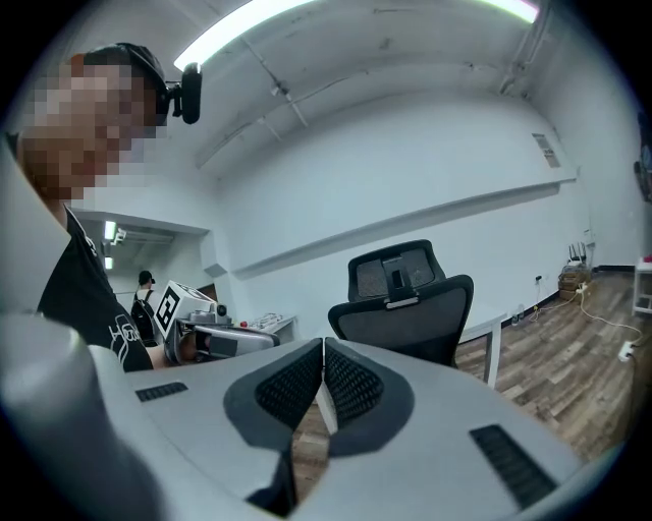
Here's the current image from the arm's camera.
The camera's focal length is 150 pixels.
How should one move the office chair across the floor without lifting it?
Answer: Push it gently by the backrest.
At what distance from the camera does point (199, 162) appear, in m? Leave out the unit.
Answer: 1.68
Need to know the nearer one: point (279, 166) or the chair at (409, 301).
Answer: chair at (409, 301)
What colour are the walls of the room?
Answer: White.
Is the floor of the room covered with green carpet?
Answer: No, the floor has a brown and grey wood-plank appearance.
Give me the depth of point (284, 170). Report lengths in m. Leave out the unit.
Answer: 1.71
